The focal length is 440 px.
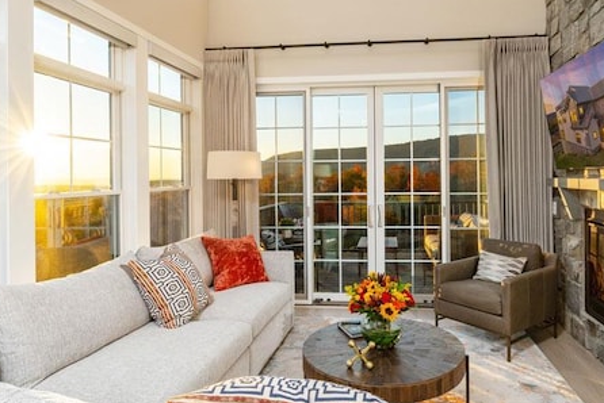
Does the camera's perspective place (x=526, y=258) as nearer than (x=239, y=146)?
Yes

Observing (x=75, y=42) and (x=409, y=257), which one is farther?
(x=409, y=257)

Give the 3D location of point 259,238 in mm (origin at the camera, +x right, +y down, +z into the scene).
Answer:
(-425, 375, 4710)

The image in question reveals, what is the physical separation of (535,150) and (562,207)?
1.93 ft

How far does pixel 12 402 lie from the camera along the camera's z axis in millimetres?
969

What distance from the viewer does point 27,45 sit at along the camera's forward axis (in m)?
2.53

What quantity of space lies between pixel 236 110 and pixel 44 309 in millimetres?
2849

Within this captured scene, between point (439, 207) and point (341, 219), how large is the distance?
102cm

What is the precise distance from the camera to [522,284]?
3196 mm

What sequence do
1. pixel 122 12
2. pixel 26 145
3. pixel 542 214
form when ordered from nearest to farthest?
1. pixel 26 145
2. pixel 122 12
3. pixel 542 214

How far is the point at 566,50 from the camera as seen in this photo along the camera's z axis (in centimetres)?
352

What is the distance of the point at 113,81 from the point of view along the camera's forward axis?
3343 millimetres

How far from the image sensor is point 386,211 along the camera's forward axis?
456cm

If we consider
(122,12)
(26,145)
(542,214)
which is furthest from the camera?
(542,214)

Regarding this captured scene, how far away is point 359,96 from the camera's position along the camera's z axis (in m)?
4.54

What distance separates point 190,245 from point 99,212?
0.70m

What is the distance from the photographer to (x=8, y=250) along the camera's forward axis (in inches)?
98.3

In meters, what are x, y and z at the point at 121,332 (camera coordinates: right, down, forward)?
(-0.96, 0.69, 2.56)

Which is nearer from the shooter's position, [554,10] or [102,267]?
[102,267]

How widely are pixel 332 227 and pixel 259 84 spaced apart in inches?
66.9

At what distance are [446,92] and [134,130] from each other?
2.91 meters

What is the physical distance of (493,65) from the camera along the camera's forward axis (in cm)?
404

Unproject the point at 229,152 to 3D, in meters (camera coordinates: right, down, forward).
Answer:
(-0.66, -0.47, 4.18)
